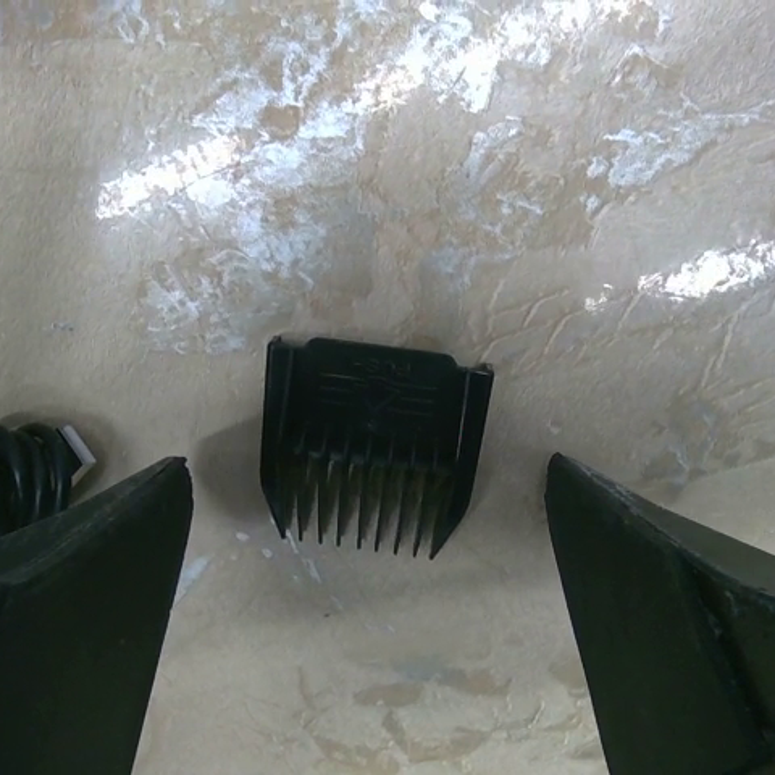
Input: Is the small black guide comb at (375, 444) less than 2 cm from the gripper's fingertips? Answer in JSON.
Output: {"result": true}
